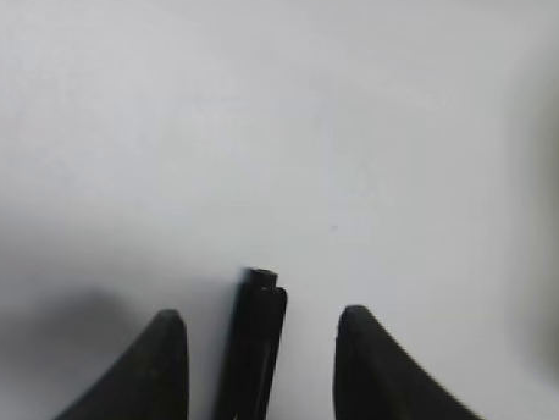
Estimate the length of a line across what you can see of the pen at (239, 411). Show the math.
Real size ≈ 1.4 cm
Endpoints: (214, 406), (264, 416)
Size in pixels = sqrt((264 - 214)^2 + (416 - 406)^2) = 51 px
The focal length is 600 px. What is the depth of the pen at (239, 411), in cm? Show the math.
Distance = focal length * real size / size in pixels = 600 * 1.4 / 51 = 16.5 cm
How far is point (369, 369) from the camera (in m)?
0.10
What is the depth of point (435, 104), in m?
0.17
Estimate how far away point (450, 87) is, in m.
0.17
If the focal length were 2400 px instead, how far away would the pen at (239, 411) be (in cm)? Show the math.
Distance = focal length * real size / size in pixels = 2400 * 1.4 / 51 = 65.9 cm
